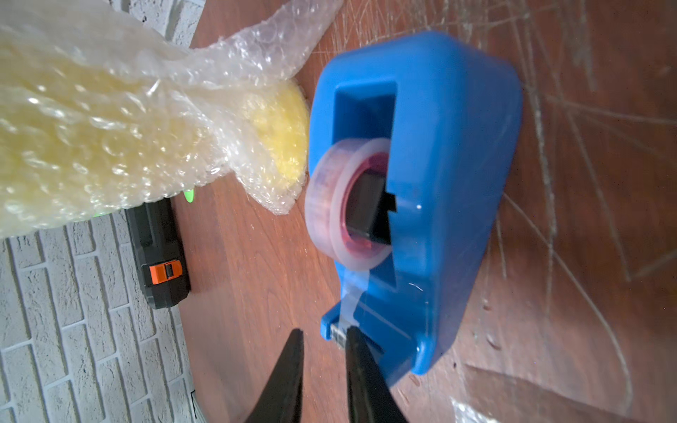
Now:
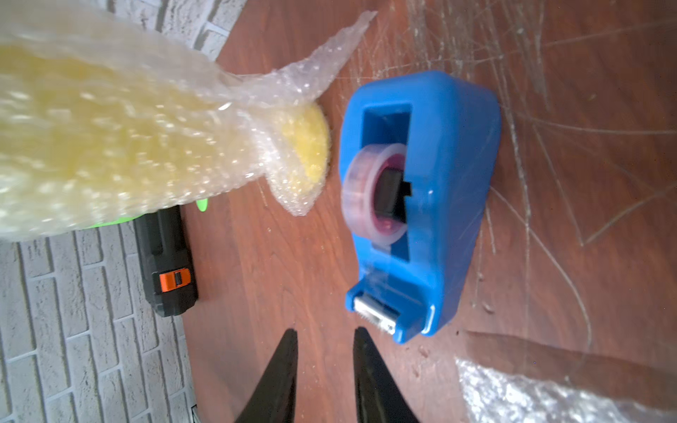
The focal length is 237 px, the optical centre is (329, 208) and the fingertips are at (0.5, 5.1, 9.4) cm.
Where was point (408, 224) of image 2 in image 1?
[394, 244]
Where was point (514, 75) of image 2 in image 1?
[544, 42]
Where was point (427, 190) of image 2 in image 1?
[415, 205]
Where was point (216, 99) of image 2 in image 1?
[139, 78]
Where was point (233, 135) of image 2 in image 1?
[176, 124]
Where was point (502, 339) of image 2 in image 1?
[510, 380]
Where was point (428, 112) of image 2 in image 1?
[420, 95]
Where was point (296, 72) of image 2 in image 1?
[252, 41]
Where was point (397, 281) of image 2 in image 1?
[380, 309]
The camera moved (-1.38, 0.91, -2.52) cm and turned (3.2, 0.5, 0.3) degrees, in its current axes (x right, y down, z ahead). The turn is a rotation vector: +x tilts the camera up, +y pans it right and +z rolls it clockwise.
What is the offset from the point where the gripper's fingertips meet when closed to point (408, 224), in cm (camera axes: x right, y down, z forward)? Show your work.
Match in image 1: (394, 244)
Lens distortion: small
Without the rotation = (394, 244) rotated by (-3.2, -0.5, -0.3) degrees = (393, 257)
Parallax in y = 257 - 224 = 33 px
Pixels from centre = 257 - 208 = 49 px
Depth = (focal length · move down - pixels from centre · move ahead) / parallax = (237 · 0.91 - 49 · (-2.52)) / 33 = (215.67 - (-123.48)) / 33 = 339.15 / 33 = 10.3 cm
Right of the camera = (x - centre x) · depth / focal length = (408 - 329) · 10.3 / 237 = 3.4 cm
Down from the camera = (y - centre y) · depth / focal length = (224 - 208) · 10.3 / 237 = 0.7 cm
Offset = (right, down, depth) - fingertips = (3.4, 0.7, 10.3) - (0.5, 5.1, 9.4) = (2.9, -4.4, 0.9) cm
Between the fingers? no
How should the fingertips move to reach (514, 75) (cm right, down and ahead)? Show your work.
Match in image 1: (544, 42)
Lens distortion: small
Without the rotation = (544, 42) rotated by (-3.2, -0.5, -0.3) degrees = (532, 61)
Parallax in x = 532 - 514 = 18 px
Pixels from centre = 532 - 329 = 203 px
Depth = (focal length · move right - pixels from centre · move ahead) / parallax = (237 · (-1.38) - 203 · (-2.52)) / 18 = (-327.06 - (-511.56)) / 18 = 184.5 / 18 = 10.2 cm
Right of the camera ≈ 8.0 cm
Down from the camera ≈ -5.3 cm
Offset = (right, down, depth) - fingertips = (8.0, -5.3, 10.2) - (0.5, 5.1, 9.4) = (7.5, -10.4, 0.8) cm
Between the fingers? no
